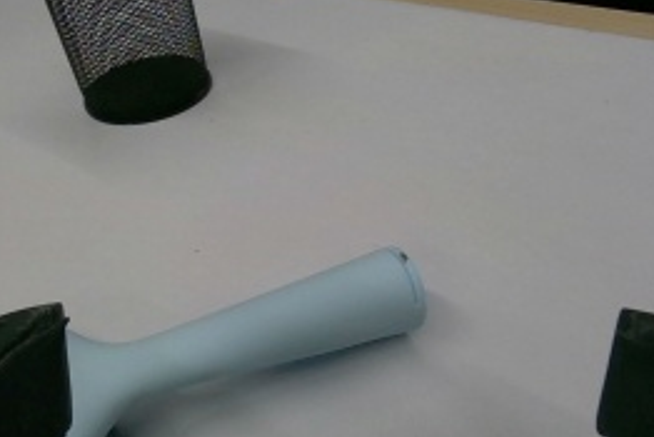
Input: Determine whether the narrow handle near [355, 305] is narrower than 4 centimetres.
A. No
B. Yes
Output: B
